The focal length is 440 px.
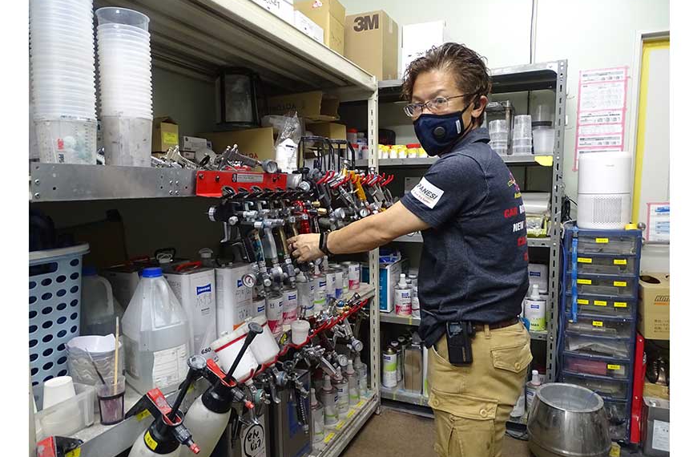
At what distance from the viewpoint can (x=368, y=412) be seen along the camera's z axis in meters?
2.36

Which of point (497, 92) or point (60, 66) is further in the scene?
point (497, 92)

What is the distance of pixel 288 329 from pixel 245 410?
303mm

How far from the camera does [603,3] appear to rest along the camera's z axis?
7.78 ft

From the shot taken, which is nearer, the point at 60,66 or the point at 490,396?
the point at 60,66

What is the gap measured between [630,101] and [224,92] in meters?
2.07

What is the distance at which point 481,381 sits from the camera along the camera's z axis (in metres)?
1.31

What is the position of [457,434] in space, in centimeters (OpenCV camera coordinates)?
(34, 61, 130)

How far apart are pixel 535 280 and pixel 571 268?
9.6 inches

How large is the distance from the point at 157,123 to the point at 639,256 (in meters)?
2.11

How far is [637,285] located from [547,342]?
1.61 ft

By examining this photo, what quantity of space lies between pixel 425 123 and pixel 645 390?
179 cm

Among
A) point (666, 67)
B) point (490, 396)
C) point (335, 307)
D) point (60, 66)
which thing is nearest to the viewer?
point (60, 66)

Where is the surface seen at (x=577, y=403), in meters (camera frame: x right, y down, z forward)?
(1.10, 0.82, 2.05)

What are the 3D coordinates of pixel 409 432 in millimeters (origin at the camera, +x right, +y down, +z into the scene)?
(354, 1072, 2317)

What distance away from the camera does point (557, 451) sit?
74.5 inches

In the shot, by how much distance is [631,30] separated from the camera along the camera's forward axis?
2.34 metres

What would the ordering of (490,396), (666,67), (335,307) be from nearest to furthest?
(490,396), (335,307), (666,67)

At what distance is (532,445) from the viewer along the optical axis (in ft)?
6.65

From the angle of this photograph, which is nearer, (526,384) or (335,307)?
(335,307)

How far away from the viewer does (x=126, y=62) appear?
3.11 feet

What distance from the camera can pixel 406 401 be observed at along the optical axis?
8.16 ft

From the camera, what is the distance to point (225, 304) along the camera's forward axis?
1.34m
